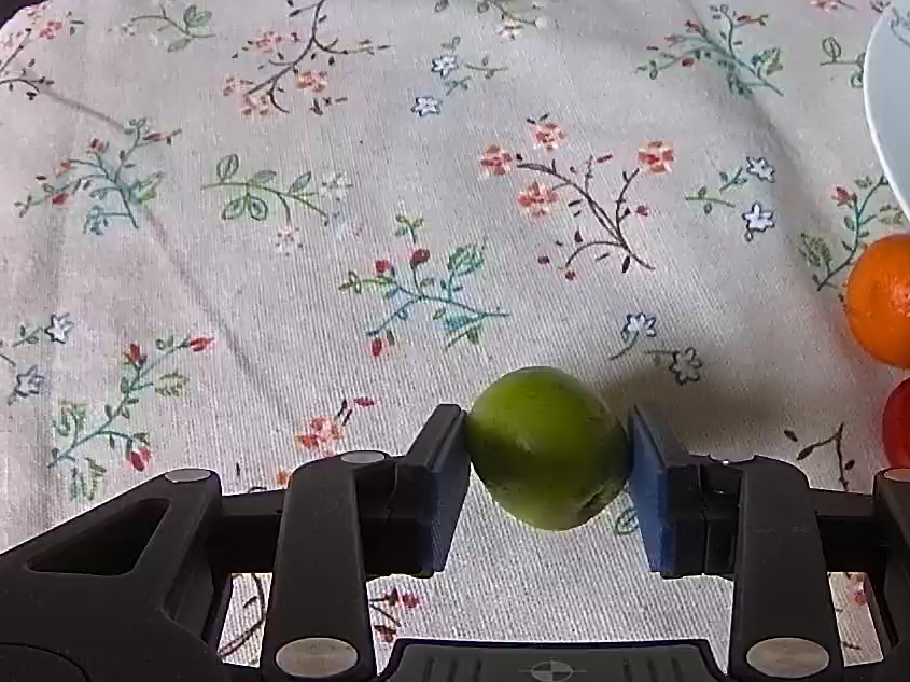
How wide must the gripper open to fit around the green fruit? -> 32 millimetres wide.
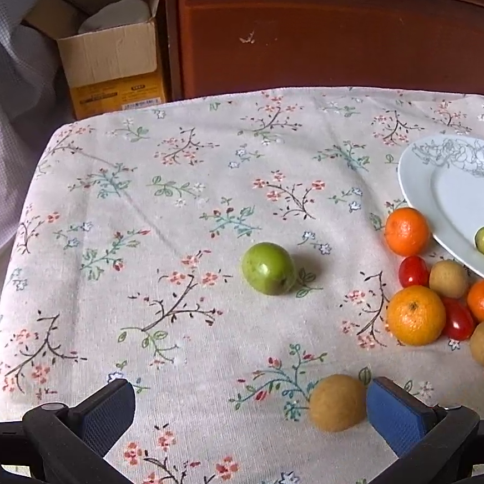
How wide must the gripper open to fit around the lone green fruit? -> 31 millimetres wide.
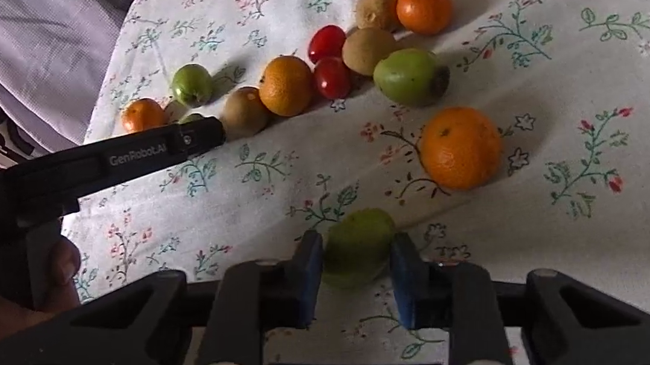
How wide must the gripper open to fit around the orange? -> 33 millimetres wide.
